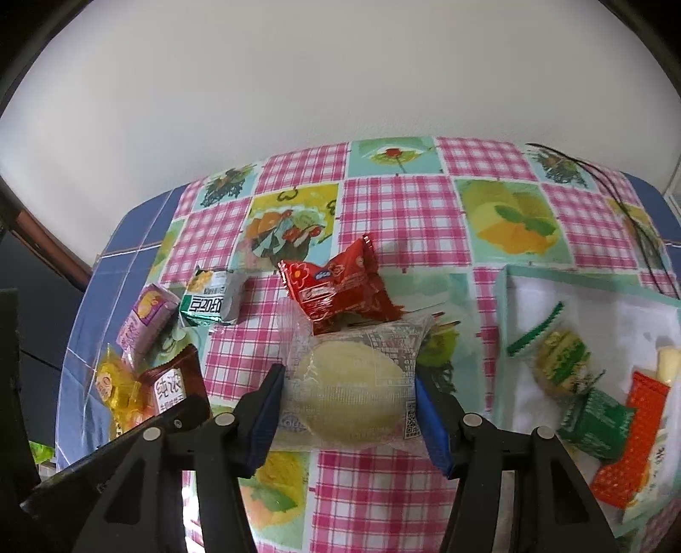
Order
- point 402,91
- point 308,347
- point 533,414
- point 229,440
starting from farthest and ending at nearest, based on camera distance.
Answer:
1. point 402,91
2. point 533,414
3. point 308,347
4. point 229,440

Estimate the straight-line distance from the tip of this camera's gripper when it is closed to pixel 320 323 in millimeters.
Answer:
64

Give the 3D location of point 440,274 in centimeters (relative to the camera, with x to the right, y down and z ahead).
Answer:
(8.2, -2.2, 21.5)

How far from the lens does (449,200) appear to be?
0.802ft

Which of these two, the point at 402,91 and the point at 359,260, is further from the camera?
the point at 402,91

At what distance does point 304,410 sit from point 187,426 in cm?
7.8

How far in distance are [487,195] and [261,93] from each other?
12.80 inches

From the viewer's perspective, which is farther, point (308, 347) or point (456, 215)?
point (456, 215)

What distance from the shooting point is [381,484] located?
152mm

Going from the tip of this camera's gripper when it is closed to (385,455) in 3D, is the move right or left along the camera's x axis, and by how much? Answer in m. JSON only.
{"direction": "right", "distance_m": 0.027}

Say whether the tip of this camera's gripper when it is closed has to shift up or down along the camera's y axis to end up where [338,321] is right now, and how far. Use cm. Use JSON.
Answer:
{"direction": "up", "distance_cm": 2.1}

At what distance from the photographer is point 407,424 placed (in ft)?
0.35

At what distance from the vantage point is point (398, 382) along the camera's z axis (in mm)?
108

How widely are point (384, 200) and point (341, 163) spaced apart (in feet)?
0.31

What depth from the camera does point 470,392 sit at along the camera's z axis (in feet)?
0.56

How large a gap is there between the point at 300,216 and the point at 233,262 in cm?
8.9

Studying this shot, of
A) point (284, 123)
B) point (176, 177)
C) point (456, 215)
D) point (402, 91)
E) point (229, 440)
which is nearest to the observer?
point (229, 440)

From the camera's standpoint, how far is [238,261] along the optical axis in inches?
10.53

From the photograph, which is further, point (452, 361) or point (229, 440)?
point (452, 361)

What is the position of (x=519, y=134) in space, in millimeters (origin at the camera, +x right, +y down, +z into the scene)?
(258, -245, 265)

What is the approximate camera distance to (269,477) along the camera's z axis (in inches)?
6.56

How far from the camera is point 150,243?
1.142 feet

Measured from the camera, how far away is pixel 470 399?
0.547 feet

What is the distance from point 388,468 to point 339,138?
15.39 inches

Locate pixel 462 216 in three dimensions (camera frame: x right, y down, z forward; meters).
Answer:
(0.116, -0.083, 0.233)

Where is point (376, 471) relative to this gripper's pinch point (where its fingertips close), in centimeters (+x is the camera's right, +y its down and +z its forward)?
(2.1, 8.6, 2.8)

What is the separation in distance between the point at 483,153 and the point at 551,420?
0.31 meters
